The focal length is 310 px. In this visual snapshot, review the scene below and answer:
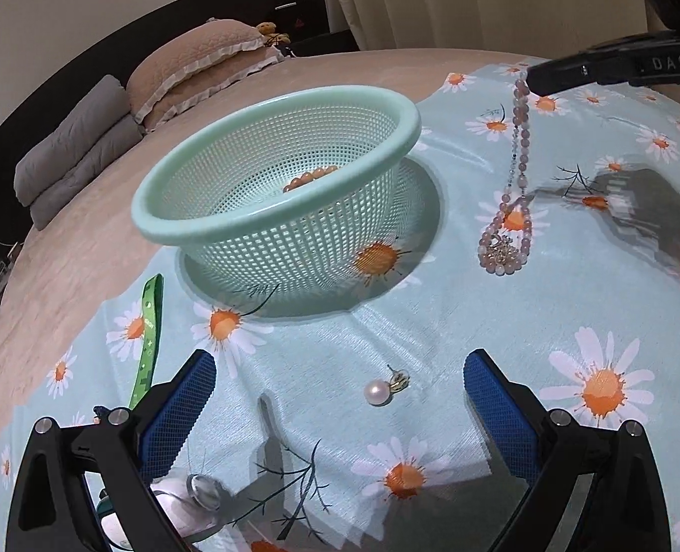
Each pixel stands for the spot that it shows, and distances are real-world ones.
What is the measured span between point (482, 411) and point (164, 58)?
1.47 meters

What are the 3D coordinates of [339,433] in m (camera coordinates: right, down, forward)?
(0.000, 0.070, 0.125)

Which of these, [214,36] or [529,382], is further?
[214,36]

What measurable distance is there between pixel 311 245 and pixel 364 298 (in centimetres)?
4.4

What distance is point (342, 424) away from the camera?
128 millimetres

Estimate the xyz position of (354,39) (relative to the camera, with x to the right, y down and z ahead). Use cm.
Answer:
(8.3, -133.2, 136.7)

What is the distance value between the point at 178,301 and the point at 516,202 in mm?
257

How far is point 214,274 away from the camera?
0.696ft

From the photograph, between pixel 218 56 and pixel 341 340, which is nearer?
pixel 341 340

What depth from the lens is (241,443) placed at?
0.14m

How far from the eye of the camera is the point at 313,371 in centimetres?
15.0

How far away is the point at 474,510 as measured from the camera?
0.09 m

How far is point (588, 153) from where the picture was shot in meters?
0.21

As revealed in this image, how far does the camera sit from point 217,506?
10.9 centimetres

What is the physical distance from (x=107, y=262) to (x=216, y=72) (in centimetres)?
113.4

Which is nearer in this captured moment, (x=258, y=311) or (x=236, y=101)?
(x=258, y=311)

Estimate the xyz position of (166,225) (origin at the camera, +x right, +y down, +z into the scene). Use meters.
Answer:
(-0.087, -0.025, 0.136)

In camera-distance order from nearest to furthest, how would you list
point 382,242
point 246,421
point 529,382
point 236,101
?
point 529,382 → point 246,421 → point 382,242 → point 236,101

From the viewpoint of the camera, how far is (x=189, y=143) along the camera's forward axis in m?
0.24

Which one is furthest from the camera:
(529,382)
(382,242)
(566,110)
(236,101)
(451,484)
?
(236,101)

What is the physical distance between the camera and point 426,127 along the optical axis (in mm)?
274

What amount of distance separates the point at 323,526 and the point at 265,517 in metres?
0.03

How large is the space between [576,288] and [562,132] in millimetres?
206
